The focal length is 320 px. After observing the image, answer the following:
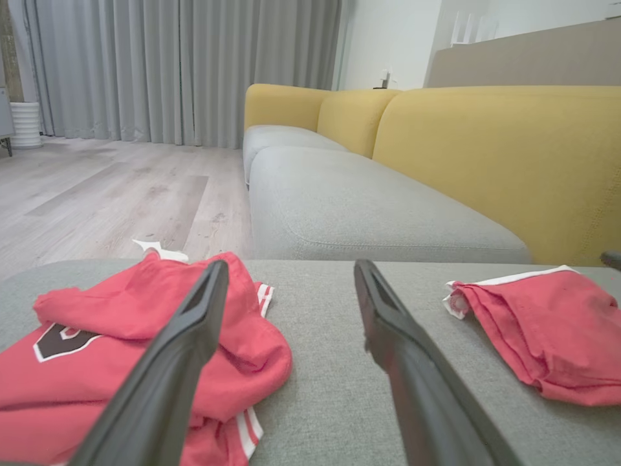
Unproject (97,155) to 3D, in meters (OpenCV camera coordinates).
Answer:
(-1.780, -0.651, 2.537)

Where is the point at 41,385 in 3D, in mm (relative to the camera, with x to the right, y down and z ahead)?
(-146, 83, 155)

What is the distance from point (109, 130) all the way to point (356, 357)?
3.885 m

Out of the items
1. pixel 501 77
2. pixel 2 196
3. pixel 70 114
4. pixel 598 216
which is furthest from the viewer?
pixel 70 114

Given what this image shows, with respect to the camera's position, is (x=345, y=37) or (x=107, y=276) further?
(x=345, y=37)

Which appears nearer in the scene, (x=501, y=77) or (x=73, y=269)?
(x=73, y=269)

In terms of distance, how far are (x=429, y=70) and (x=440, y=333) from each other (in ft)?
6.136

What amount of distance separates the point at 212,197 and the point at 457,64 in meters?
1.426

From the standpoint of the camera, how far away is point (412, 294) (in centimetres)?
35.0

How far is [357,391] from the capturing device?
21.7 centimetres

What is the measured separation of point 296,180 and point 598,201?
662 millimetres

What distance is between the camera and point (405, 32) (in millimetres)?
2029

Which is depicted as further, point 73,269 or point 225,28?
point 225,28

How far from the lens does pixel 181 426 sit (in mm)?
60

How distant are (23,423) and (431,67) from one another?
2.064 meters

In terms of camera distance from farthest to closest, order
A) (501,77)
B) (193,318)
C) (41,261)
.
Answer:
(501,77) > (41,261) > (193,318)

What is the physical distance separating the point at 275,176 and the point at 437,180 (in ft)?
1.855

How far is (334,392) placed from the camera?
0.214m

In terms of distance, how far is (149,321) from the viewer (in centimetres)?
19.6

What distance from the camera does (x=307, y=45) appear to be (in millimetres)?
3371

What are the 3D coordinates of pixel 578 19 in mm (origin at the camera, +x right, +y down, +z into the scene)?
(1051, -840, 1264)

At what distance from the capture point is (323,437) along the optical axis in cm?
18.3

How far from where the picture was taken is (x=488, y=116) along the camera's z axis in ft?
3.038
